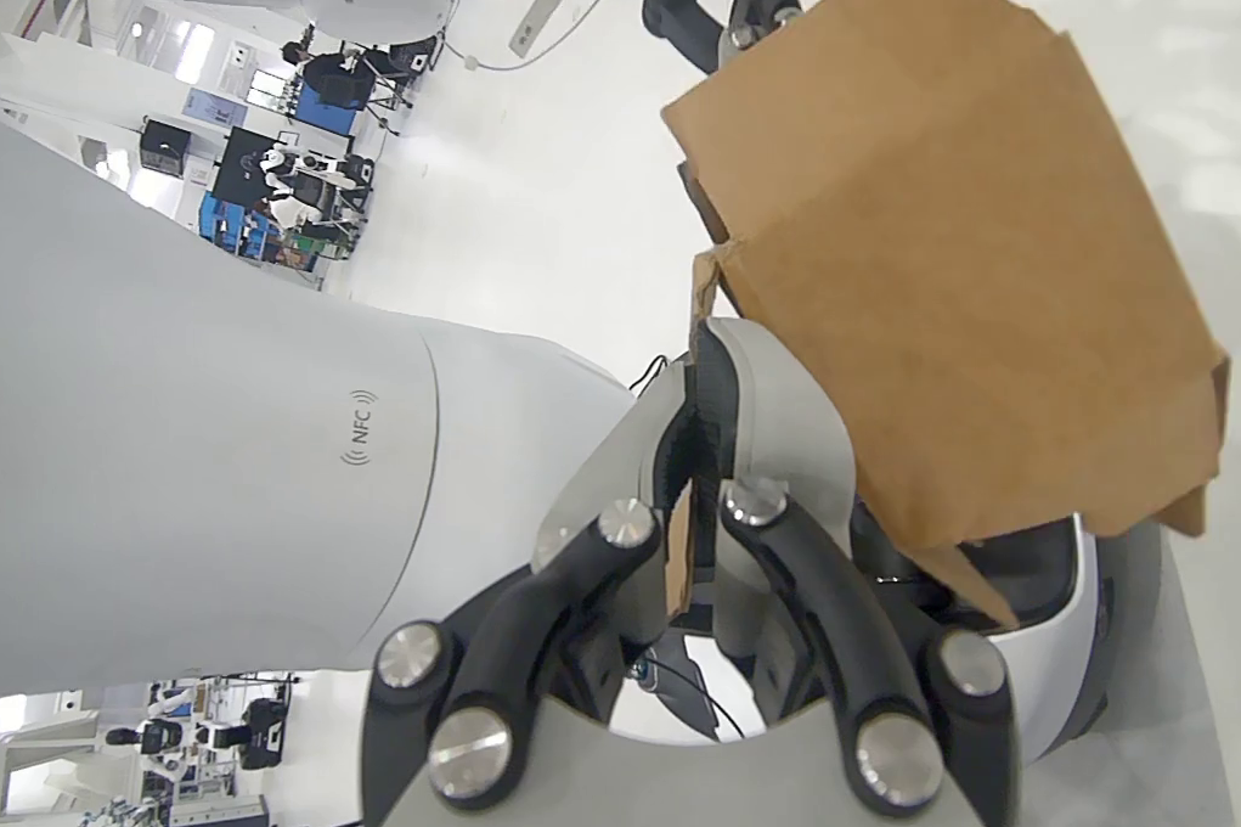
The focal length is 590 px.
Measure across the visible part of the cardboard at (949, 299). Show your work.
True span ≈ 12.2 cm
Edges: (803, 17), (1062, 516)
Apparent span = √((1062 − 803)² + (516 − 17)²) = 562 px
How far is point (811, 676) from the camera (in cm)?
7.0
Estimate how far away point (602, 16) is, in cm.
237.5
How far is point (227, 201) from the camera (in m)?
4.262
